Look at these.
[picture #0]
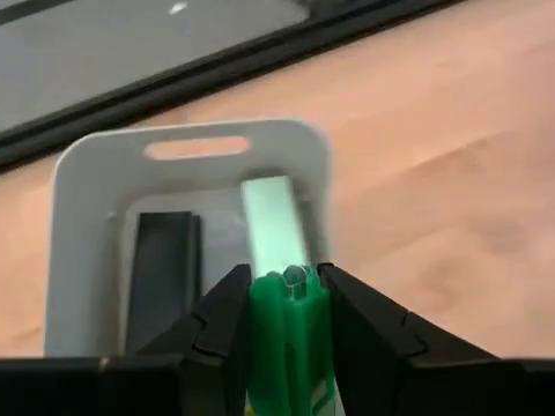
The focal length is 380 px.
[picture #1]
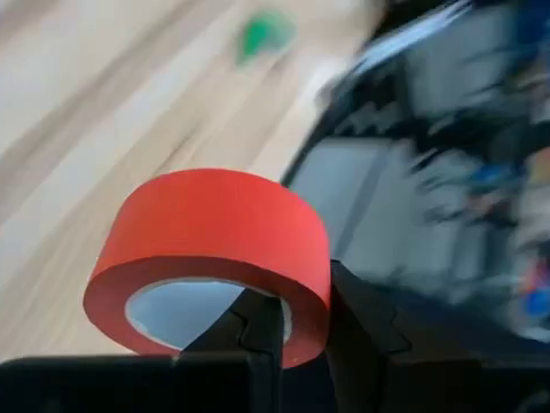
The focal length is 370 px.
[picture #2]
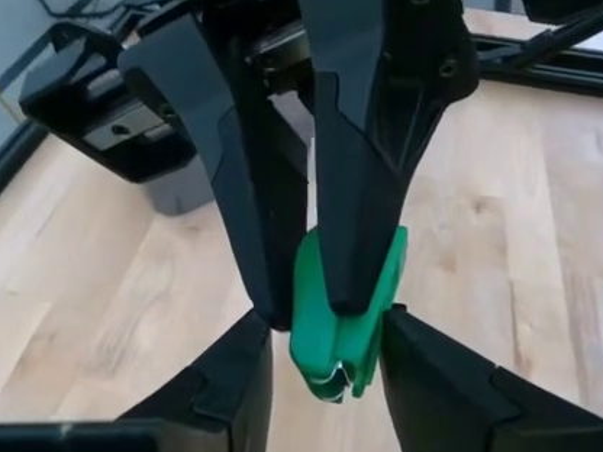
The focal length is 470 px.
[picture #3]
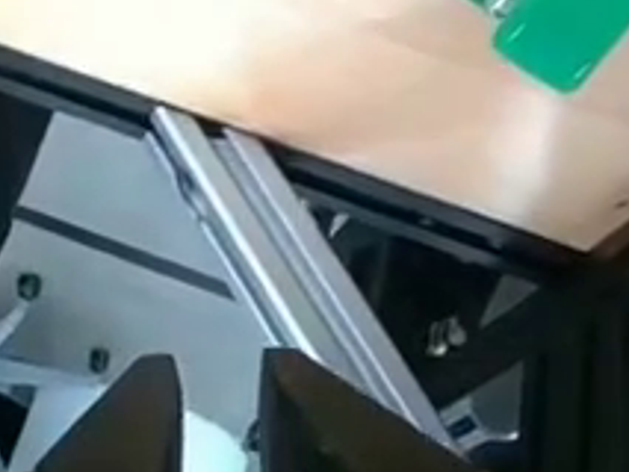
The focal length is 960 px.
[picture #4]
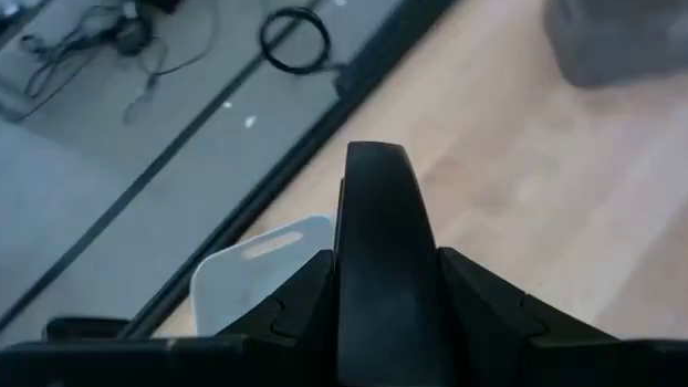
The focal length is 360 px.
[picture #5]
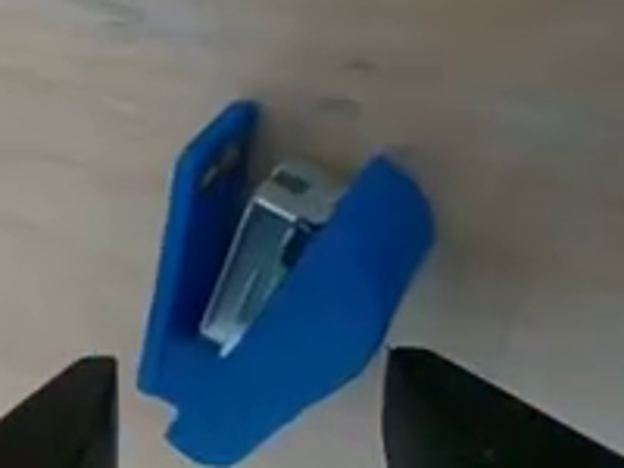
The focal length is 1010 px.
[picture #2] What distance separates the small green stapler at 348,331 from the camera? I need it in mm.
88
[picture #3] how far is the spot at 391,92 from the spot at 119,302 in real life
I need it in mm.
1843
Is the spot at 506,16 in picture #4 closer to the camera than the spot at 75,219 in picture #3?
yes
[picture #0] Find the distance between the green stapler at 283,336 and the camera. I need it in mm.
82
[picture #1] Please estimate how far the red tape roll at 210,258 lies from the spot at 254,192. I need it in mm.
19
